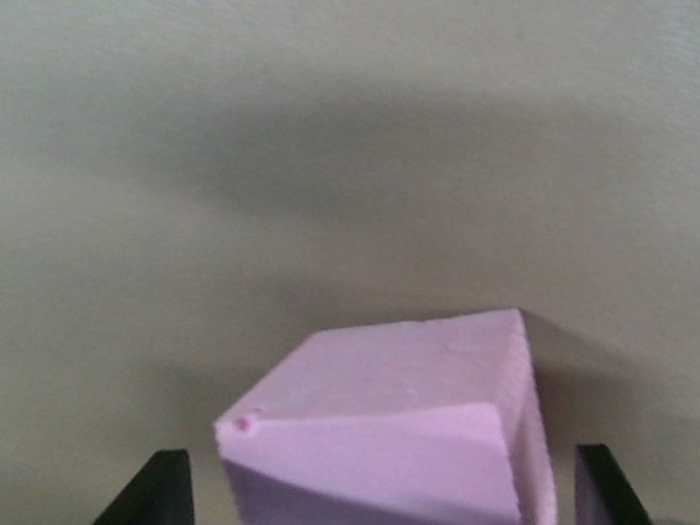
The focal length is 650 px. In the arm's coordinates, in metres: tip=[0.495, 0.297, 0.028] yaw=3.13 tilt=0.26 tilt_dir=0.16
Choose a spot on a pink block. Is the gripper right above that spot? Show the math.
Pink block: pixel (389, 485)
Going straight down, the gripper lands at: (385, 456)
Gap right in the picture ~ 0.012 m
Gap up in the picture ~ 0.014 m, ignoring height (the point only appears below the landing spot because of the viewpoint)
Picture right, in the arm's axes = (cos(yaw), sin(yaw)) = (cos(3.13), sin(3.13)) = (-1.000, 0.012)
Picture up, in the arm's axes = (-sin(yaw), cos(yaw)) = (-0.012, -1.000)
Move = gap right * picture right + gap up * picture up = 0.012 * (-1.000, 0.012) + 0.014 * (-0.012, -1.000) = (-0.012, -0.014) m
Target = tip + move = (0.495, 0.297) + (-0.012, -0.014) = (0.483, 0.283) m
Distance to move = sqrt((-0.012)**2 + (-0.014)**2) = 0.018 m
Lined up (within 0.02 m)? 0.018 < 0.02, so yes
